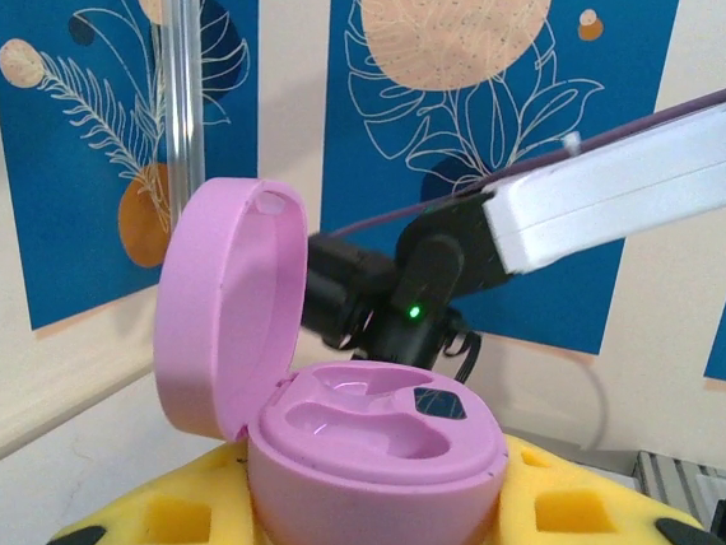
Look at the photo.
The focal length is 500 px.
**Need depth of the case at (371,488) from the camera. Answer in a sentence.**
The case at (371,488) is at a depth of 6.1 centimeters.

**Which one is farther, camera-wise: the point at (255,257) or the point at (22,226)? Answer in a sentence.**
Looking at the point at (255,257) and the point at (22,226), the one further back is the point at (22,226).

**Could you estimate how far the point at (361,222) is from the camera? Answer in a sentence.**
In this image, the depth of the point at (361,222) is roughly 73.8 centimeters.

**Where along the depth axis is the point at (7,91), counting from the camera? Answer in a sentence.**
From the lens, the point at (7,91) is about 55.0 centimeters away.

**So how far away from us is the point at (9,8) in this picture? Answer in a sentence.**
Along the camera's viewing axis, the point at (9,8) is 54.1 centimeters out.

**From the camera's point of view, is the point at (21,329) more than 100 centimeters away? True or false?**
false

